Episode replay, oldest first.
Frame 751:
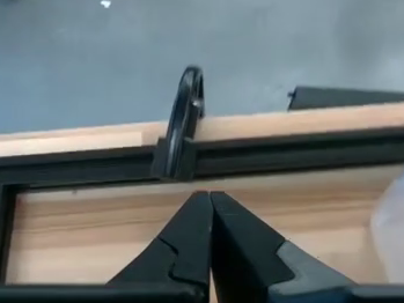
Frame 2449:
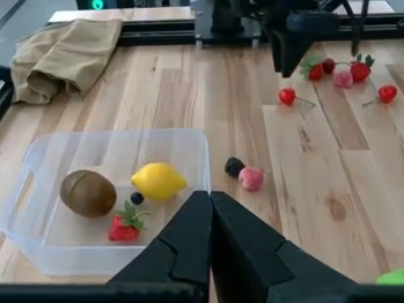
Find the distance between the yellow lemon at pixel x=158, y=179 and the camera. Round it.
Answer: 42 centimeters
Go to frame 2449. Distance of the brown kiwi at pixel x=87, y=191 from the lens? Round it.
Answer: 40 centimeters
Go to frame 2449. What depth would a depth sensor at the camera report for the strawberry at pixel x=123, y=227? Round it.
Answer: 41 centimeters
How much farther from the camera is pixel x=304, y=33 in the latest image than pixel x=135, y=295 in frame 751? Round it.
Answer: 38 centimeters
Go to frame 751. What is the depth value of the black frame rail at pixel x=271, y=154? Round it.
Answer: 24 centimeters
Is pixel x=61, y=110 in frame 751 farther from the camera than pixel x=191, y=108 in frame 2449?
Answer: yes
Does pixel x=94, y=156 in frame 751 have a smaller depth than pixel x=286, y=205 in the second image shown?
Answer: yes
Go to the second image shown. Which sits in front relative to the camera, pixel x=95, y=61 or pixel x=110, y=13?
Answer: pixel x=95, y=61
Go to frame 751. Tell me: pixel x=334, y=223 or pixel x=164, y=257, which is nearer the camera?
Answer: pixel x=164, y=257
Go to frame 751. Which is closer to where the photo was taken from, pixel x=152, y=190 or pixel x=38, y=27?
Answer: pixel x=152, y=190
